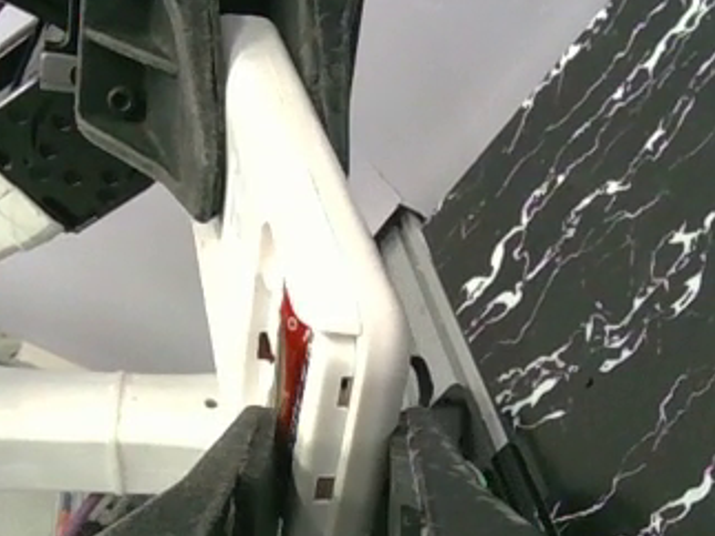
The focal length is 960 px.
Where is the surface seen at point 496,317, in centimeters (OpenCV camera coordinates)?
(9.5, 3.4, 64.9)

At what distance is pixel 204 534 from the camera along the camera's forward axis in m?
0.090

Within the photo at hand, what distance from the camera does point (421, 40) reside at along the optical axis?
73.7 cm

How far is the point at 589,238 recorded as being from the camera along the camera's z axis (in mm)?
608

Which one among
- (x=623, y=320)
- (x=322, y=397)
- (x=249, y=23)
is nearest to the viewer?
(x=322, y=397)

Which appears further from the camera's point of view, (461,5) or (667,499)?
(461,5)

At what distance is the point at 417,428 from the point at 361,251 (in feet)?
0.084

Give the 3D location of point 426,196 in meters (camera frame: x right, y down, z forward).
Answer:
(0.058, -0.060, 0.809)

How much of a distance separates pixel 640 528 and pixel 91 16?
0.365m

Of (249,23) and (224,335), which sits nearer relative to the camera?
(224,335)

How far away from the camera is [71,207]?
1.203ft

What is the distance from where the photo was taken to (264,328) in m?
0.158

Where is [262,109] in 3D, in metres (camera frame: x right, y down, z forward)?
(-0.016, -0.027, 0.170)

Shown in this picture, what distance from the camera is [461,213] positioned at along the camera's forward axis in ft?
2.462

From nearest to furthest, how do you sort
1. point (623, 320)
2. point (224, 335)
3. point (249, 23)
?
point (224, 335) < point (249, 23) < point (623, 320)

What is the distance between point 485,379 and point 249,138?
482mm

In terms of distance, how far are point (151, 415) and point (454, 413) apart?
227mm

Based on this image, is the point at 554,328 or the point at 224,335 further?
the point at 554,328

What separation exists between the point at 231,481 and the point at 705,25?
23.20 inches

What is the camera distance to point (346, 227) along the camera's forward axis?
0.137 m

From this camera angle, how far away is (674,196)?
561 mm

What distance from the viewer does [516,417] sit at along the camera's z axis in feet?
1.921

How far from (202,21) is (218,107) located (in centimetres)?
2.0
